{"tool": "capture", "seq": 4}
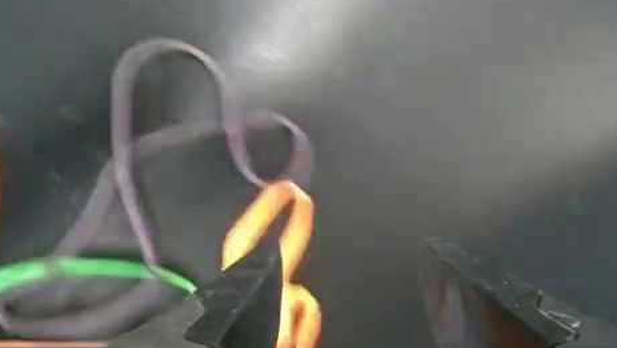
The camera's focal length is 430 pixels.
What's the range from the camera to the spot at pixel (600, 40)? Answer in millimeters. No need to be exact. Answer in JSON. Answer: {"result_mm": 180}
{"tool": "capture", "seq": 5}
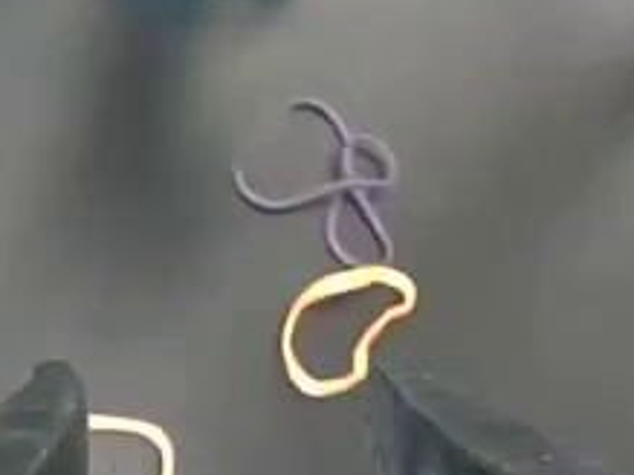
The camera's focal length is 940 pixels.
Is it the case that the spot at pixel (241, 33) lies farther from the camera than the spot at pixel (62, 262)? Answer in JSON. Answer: {"result": true}
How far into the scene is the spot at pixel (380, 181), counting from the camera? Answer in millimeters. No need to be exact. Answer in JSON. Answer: {"result_mm": 418}
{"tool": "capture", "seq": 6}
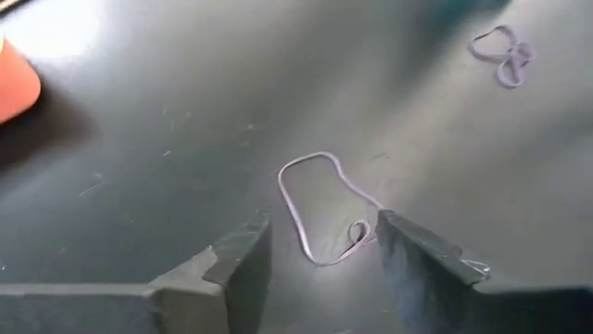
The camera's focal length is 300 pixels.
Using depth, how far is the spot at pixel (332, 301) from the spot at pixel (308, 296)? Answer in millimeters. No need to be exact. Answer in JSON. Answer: {"result_mm": 19}
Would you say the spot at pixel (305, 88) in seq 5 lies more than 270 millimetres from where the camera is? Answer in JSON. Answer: {"result": true}
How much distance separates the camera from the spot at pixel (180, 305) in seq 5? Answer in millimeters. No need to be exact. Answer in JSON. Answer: {"result_mm": 348}
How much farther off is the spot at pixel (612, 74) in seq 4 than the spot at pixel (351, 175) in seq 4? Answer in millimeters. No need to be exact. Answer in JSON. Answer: {"result_mm": 29}
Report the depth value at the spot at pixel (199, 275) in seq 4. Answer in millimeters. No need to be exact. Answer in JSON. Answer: {"result_mm": 148}
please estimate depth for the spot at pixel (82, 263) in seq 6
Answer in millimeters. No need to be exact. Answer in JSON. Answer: {"result_mm": 216}
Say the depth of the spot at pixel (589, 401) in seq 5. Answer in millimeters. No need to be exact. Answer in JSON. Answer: {"result_mm": 412}
